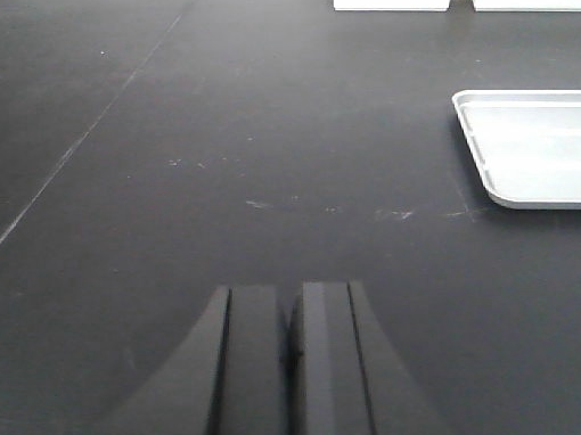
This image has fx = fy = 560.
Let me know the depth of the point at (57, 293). 31.0 centimeters, roughly.
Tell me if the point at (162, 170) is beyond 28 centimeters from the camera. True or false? True.
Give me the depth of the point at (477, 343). Roughly 27.7 centimeters.
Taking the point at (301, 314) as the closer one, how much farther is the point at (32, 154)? My estimate is 31.6 centimeters.
